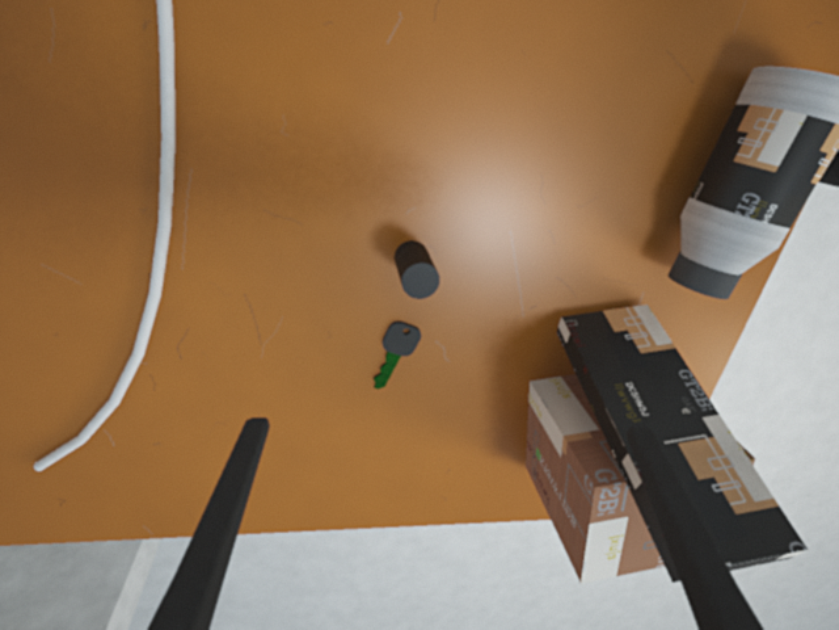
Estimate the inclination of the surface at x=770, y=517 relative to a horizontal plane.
~69 degrees
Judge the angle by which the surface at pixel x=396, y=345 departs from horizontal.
~1 degree
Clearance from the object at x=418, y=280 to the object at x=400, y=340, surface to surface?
~28 millimetres
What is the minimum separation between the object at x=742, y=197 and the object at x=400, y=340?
~131 millimetres
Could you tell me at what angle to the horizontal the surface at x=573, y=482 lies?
~90 degrees
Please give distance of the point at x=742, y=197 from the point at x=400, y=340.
~171 millimetres
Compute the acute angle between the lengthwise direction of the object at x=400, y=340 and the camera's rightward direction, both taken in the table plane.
~64 degrees
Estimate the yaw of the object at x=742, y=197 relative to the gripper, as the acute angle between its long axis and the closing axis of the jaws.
~77 degrees
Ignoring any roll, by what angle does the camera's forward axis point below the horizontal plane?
~61 degrees
